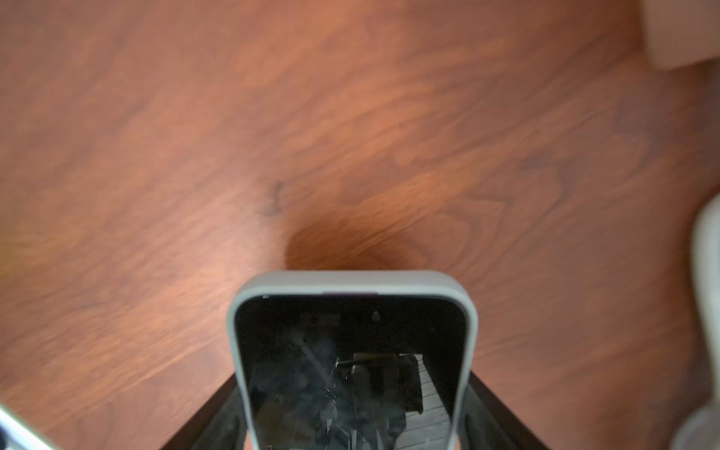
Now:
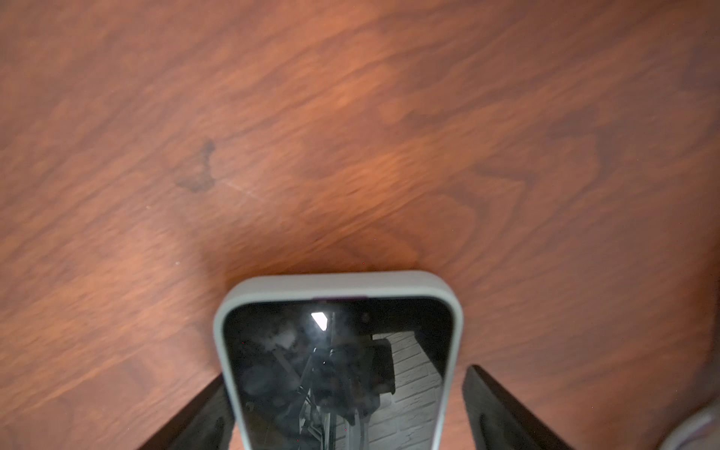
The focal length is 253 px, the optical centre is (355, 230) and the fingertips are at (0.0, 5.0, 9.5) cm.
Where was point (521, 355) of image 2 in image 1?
[521, 346]
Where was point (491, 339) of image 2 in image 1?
[492, 331]
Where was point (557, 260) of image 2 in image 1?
[539, 262]
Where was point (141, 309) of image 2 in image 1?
[220, 304]
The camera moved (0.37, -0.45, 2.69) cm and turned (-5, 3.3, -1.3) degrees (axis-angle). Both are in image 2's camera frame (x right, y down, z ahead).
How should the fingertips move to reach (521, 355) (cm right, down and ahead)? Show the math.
Same point in image 1: (521, 346)
Lens distortion: small
With the camera's turn undone = (521, 346) rotated by (5, -3.3, 1.3) degrees = (493, 320)
Parallax in y = 320 − 355 = -35 px
Pixels from centre = 320 − 230 = 90 px
Depth = (focal length × move down − pixels from centre × move ahead) / parallax = (253 × (-0.45) − 90 × 2.69) / (-35) = (-113.85 − 242.1) / (-35) = -355.95 / (-35) = 10.2 cm
Right of the camera ≈ 6.7 cm
Down from the camera ≈ 4.7 cm
From the fingertips = (right, down, depth) − fingertips = (6.7, 4.7, 10.2) − (0.0, 5.0, 9.5) = (6.7, -0.3, 0.7) cm
Between the fingers? no
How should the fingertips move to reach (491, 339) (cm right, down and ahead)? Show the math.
Same point in image 1: (492, 331)
Lens distortion: small
With the camera's turn undone = (492, 331) rotated by (5, -3.3, 1.3) degrees = (468, 307)
Parallax in y = 307 − 339 = -32 px
Pixels from centre = 307 − 230 = 77 px
Depth = (focal length × move down − pixels from centre × move ahead) / parallax = (253 × (-0.45) − 77 × 2.69) / (-32) = (-113.85 − 207.13) / (-32) = -320.98 / (-32) = 10.0 cm
Right of the camera ≈ 5.4 cm
Down from the camera ≈ 4.0 cm
From the fingertips = (right, down, depth) − fingertips = (5.4, 4.0, 10.0) − (0.0, 5.0, 9.5) = (5.4, -1.0, 0.5) cm
Between the fingers? no
